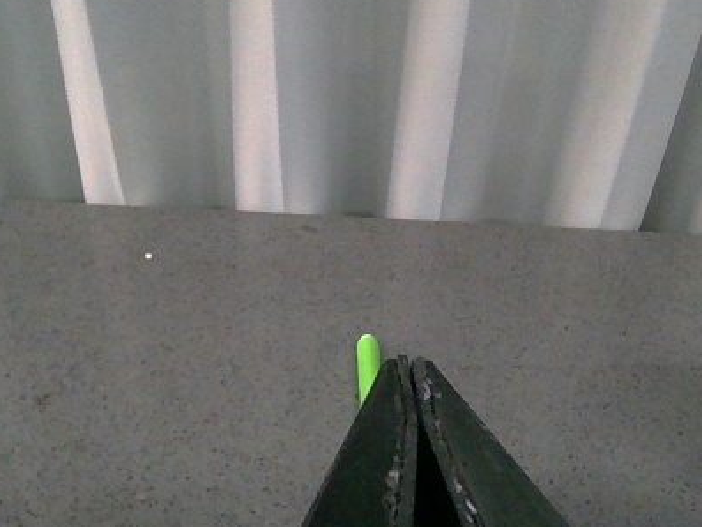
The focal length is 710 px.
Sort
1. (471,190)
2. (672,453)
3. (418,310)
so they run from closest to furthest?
(672,453)
(418,310)
(471,190)

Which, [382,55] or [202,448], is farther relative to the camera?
[382,55]

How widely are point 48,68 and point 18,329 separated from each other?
10.14 inches

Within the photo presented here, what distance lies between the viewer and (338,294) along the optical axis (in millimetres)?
576

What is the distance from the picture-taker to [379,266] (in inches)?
24.24

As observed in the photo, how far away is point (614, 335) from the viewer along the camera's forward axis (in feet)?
1.80

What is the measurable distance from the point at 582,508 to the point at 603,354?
151 mm

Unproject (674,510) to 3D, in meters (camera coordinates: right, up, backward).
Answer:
(0.185, -0.141, -0.411)

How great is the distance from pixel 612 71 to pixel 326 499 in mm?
610

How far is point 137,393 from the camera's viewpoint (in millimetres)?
466

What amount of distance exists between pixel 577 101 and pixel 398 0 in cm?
19.2

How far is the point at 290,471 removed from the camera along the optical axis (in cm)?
41.9

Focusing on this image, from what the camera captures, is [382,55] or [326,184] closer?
[382,55]

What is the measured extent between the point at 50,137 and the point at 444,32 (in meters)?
0.39

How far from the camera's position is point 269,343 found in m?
0.52

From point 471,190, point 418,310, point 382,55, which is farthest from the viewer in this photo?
point 471,190

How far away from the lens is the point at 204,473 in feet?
1.36

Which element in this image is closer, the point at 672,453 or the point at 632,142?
the point at 672,453

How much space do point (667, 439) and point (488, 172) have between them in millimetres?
305

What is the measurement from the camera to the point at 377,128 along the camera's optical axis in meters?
0.66

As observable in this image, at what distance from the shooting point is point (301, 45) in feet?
1.90

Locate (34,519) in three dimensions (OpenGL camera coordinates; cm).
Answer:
(-17.1, -13.8, -38.0)

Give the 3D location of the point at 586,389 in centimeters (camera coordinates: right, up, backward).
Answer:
(16.3, -8.7, -49.5)
